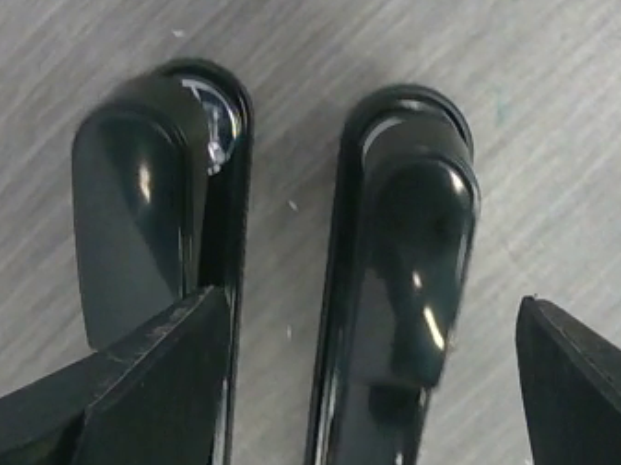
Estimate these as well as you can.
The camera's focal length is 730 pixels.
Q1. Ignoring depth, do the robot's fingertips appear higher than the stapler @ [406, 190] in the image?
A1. No.

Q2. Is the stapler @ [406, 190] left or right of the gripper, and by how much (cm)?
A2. Roughly 0.8 cm to the right.

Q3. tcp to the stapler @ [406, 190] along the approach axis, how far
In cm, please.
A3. Close to 2.8 cm.

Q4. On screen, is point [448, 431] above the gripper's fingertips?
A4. No.

